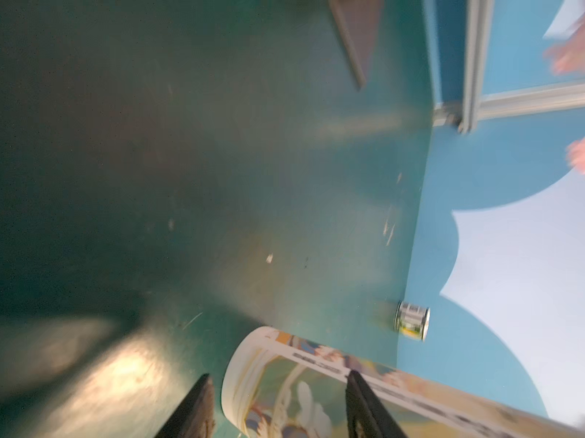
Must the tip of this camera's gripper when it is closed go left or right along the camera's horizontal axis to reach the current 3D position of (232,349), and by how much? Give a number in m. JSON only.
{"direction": "left", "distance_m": 0.031}

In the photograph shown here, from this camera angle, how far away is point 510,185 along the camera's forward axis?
58.0 centimetres

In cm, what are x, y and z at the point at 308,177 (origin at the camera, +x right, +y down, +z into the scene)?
(1.1, -2.8, 18.6)

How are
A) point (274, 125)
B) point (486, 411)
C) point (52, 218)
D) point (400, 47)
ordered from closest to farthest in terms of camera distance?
point (52, 218), point (486, 411), point (274, 125), point (400, 47)

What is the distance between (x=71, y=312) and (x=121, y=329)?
0.060 ft

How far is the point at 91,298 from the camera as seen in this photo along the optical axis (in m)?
0.081

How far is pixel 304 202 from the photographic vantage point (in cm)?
18.5

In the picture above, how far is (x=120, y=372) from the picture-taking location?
0.297ft

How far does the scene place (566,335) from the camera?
1.626 feet

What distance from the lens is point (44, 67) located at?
0.067 m

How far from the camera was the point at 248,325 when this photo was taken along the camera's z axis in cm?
15.0

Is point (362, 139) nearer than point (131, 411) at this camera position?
No

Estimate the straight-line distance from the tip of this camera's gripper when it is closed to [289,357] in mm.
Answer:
35

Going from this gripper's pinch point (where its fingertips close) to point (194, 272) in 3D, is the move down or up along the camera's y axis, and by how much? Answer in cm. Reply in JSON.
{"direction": "up", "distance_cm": 3.0}

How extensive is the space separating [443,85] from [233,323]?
66.6 cm

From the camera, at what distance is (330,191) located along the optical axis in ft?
0.714

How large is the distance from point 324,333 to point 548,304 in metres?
0.558

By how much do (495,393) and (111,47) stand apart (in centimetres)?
77.0

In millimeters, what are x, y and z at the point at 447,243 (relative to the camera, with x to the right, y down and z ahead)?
(372, 56, 609)

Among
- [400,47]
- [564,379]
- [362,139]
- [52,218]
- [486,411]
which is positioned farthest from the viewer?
[564,379]

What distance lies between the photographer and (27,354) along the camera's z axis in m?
0.069

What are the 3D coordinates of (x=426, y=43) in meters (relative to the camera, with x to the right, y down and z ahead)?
(0.227, -0.280, 0.441)

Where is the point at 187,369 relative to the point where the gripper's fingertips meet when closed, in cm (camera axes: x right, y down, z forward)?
(-4.8, 1.6, 2.3)

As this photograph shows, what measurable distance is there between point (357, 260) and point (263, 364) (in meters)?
0.196

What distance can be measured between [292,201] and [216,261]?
0.070 metres

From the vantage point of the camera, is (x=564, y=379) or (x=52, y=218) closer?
(x=52, y=218)
